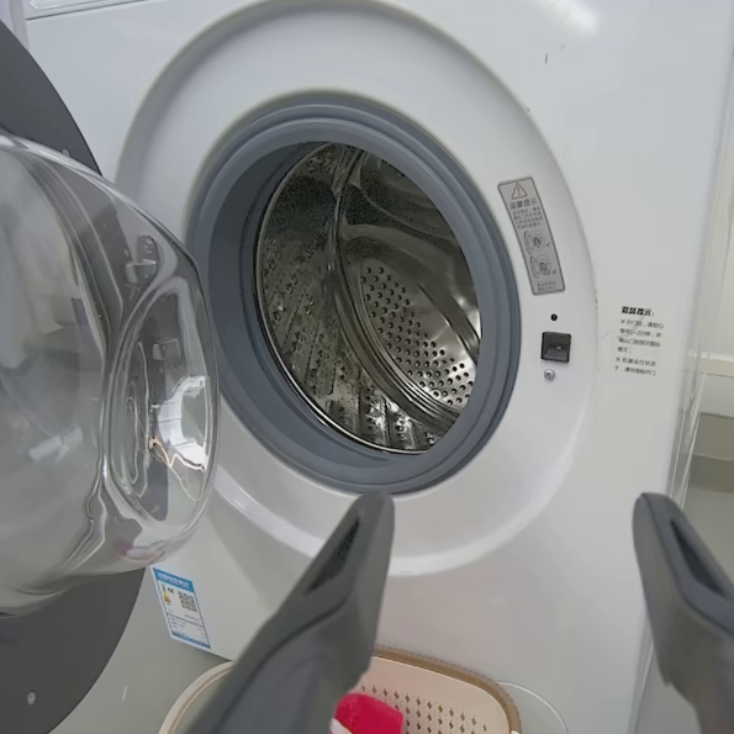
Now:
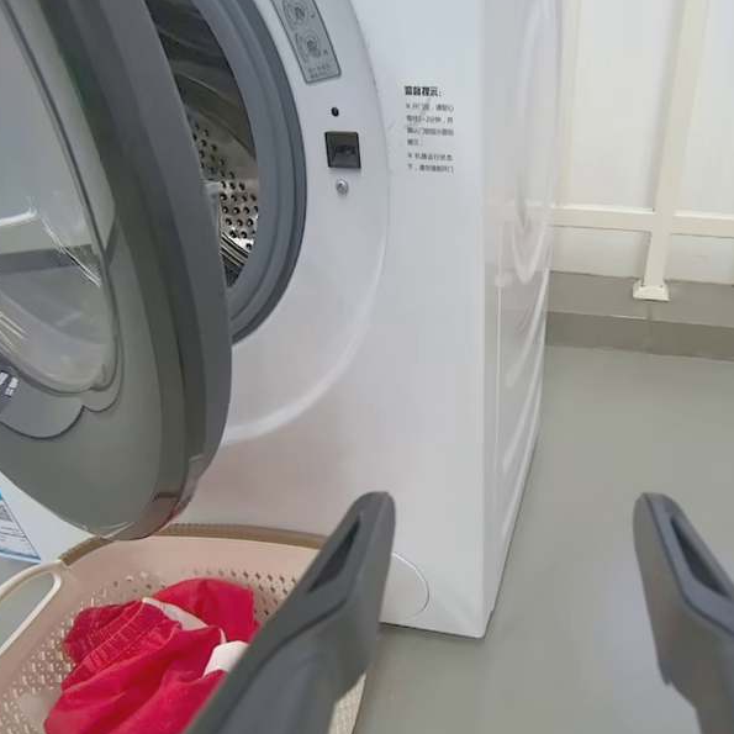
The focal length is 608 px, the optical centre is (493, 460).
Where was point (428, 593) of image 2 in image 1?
out of view
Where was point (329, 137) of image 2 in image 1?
[545, 336]
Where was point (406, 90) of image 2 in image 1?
[623, 309]
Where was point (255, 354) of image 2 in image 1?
[444, 499]
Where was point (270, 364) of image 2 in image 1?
[454, 510]
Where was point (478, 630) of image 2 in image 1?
out of view
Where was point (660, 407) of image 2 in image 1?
out of view
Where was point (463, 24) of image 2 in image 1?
[681, 263]
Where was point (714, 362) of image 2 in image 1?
out of view
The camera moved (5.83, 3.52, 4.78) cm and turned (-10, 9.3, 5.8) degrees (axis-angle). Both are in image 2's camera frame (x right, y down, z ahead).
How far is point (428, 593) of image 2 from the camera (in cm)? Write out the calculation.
Same point in image 1: out of view, so can't triangulate
Estimated depth ≈ 59.3 cm
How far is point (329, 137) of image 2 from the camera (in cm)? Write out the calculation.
Same point in image 1: (545, 336)
Lens distortion: small
With the camera's turn undone = (545, 336) rotated by (10, -9.3, -5.8) degrees = (427, 220)
Shift in x = 427 - 329 = 98 px
Pixels from centre = 427 - 493 = -66 px
Depth = (focal length * move right - pixels from centre * move ahead) / shift = (608 * 5.83 - (-66) * 4.78) / 98 = (3544.64 - (-315.48)) / 98 = 3860.12 / 98 = 39.4 cm
